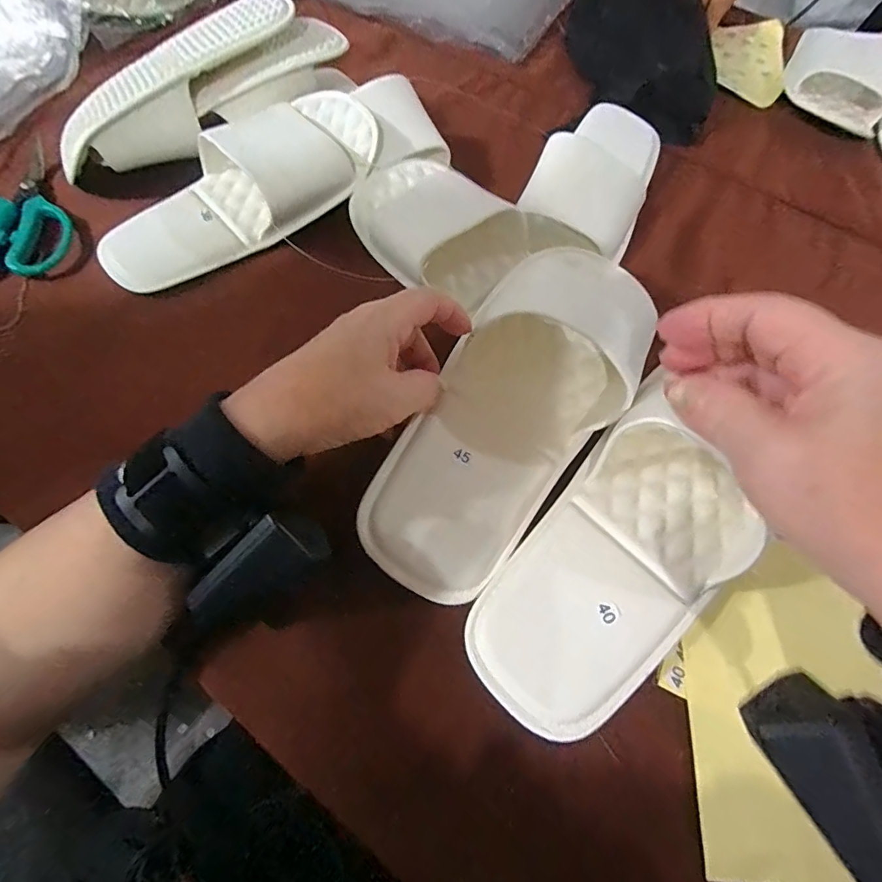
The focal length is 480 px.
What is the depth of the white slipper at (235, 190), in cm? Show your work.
Edges: (102, 269), (330, 133)
Actual size parallel to the image plane ≈ 20.5 cm
Size in pixels = √((330 − 102)² + (269 − 133)²) = 265 px
Distance = focal length × actual size ÷ size in pixels = 480 × 20.5 ÷ 265 = 37.1 cm
